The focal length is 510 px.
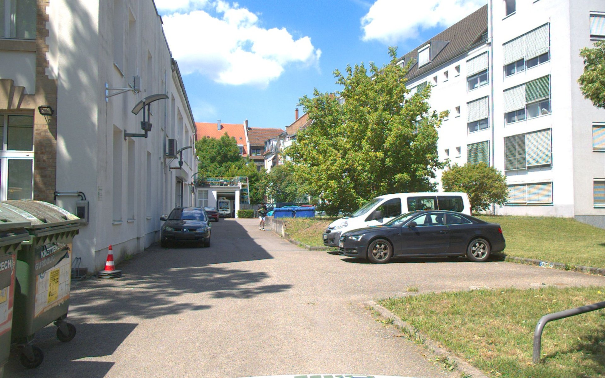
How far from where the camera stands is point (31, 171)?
11122 mm

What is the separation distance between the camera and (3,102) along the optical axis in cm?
1031

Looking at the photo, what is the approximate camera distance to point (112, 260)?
12016 mm

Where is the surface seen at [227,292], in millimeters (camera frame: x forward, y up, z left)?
(8579, -1714, 1348)

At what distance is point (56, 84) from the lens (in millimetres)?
10556

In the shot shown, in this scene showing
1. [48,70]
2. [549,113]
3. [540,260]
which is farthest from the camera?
[549,113]

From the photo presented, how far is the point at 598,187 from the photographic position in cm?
2917

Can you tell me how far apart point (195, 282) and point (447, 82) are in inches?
1421

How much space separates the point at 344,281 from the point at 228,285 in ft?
7.38

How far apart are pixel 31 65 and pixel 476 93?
3332cm

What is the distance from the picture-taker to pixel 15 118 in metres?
10.9

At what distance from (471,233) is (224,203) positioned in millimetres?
56830

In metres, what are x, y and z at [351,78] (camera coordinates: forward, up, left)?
(26.20, 5.28, -2.25)

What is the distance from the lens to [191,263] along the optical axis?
13.3 m

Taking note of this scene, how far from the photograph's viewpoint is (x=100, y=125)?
35.1 feet

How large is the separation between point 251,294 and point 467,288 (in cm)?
380

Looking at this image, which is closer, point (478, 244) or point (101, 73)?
point (101, 73)

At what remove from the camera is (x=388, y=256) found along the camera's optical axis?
13331 mm

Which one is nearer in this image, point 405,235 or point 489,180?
point 405,235

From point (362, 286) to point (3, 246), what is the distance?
6.46 metres

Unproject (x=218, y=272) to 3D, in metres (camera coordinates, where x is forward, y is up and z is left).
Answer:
(11.52, -1.86, 2.02)

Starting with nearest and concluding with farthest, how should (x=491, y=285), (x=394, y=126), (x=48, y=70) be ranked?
(x=491, y=285)
(x=48, y=70)
(x=394, y=126)

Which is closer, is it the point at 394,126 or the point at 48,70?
the point at 48,70
